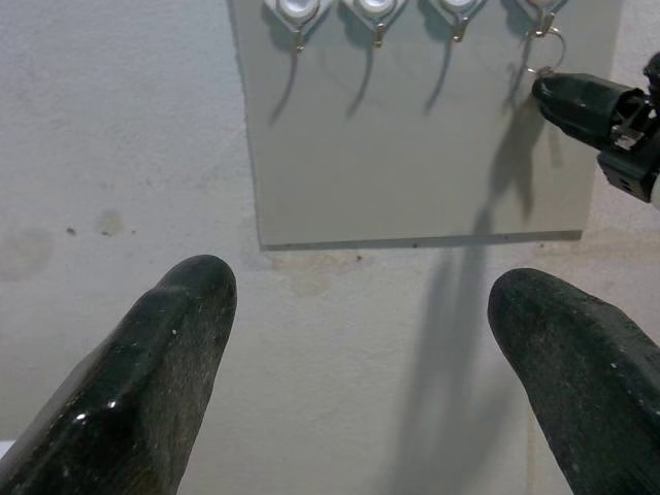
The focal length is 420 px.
Can you tell how far pixel x=467, y=442 is from the camera?
A. 45.8cm
B. 23.7cm
Answer: A. 45.8cm
From the camera's viewpoint, is pixel x=387, y=345 closer in than pixel x=172, y=130?
A. No
B. Yes
Answer: A. No
Depth estimate for pixel x=482, y=459, please.
A. 46.3cm
B. 24.8cm
Answer: A. 46.3cm
Work out how far pixel x=98, y=153 is from the camera's viewpoint.
A. 25.1cm
B. 37.2cm
C. 55.1cm
Answer: B. 37.2cm
What's the distance to pixel x=428, y=345 from the camera position?
A. 42.3cm
B. 215.0cm
C. 125.1cm
D. 72.8cm
Answer: A. 42.3cm
Under 87cm from the camera, pixel x=213, y=216?
A. No
B. Yes
Answer: B. Yes
Estimate the real-world distance between pixel x=482, y=459 and pixel x=213, y=216.
A. 63.4cm
B. 38.9cm
Answer: B. 38.9cm
